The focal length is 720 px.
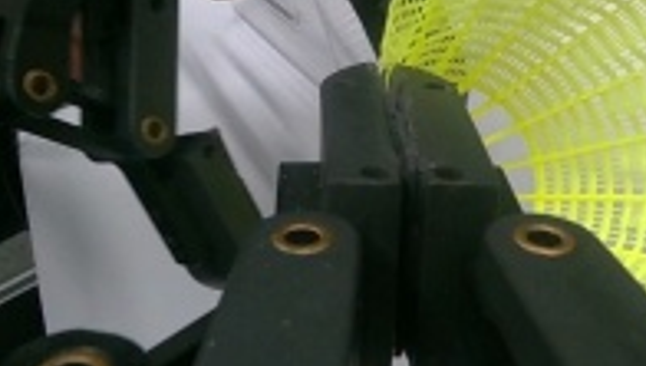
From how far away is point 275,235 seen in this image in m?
0.075

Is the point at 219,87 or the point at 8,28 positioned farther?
the point at 219,87

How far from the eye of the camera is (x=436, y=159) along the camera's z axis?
0.085 metres

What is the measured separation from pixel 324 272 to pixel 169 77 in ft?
0.254

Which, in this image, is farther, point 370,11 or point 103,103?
point 370,11

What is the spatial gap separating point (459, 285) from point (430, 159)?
0.048 ft

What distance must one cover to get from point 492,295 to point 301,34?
0.216 meters

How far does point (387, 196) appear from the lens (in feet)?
0.267

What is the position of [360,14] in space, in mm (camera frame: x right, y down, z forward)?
(11, -47, 198)

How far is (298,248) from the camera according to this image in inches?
2.91

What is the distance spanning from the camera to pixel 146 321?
0.238 meters

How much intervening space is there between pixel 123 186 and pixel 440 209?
0.235 meters

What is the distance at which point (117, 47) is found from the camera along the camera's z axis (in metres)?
0.130

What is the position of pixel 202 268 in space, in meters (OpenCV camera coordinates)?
(-0.024, 0.017, 0.148)

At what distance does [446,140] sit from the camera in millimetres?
90

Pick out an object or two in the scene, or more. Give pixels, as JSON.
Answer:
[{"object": "yellow shuttlecock", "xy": [591, 123]}]

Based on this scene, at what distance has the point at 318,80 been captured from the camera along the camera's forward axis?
30.0cm

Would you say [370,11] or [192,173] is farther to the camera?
[370,11]
